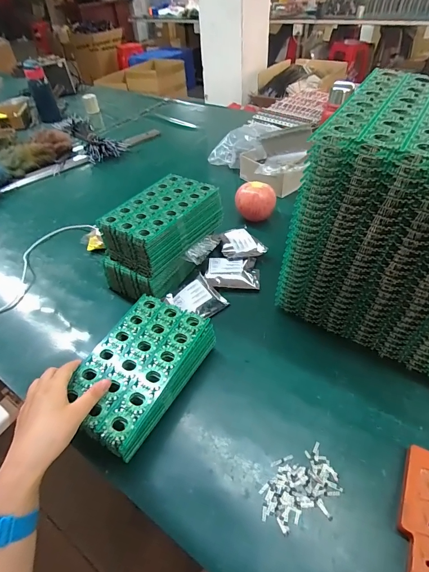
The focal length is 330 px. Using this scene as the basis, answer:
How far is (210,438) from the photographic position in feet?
1.371

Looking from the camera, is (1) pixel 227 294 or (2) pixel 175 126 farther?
(2) pixel 175 126

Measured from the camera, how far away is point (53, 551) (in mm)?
705

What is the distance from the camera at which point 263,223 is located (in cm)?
78.1

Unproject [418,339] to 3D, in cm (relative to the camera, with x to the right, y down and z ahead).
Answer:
(27.3, 7.2, 43.8)

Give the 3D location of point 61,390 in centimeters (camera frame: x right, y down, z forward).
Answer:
(-17.6, 12.1, 37.5)

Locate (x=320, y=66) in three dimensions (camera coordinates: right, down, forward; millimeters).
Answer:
(733, -1527, 2268)

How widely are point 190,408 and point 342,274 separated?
0.277 metres

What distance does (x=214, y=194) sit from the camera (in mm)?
622

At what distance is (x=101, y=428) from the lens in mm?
378

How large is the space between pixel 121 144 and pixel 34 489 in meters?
1.013

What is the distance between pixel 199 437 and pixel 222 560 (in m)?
0.125

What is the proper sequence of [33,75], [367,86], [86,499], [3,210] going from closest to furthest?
[367,86], [86,499], [3,210], [33,75]

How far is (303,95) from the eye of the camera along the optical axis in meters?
1.157

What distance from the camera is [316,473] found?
0.386m

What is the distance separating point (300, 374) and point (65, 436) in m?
0.320

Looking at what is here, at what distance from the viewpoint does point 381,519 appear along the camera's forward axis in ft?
1.159

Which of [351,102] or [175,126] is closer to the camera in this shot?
[351,102]

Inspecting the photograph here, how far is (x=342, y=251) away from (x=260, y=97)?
6.840 ft

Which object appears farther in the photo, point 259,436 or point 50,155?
point 50,155

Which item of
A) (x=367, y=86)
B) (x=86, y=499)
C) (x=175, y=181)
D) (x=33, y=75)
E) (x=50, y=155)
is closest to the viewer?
(x=367, y=86)

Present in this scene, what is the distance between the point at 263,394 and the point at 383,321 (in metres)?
0.196

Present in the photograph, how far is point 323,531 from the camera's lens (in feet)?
1.145
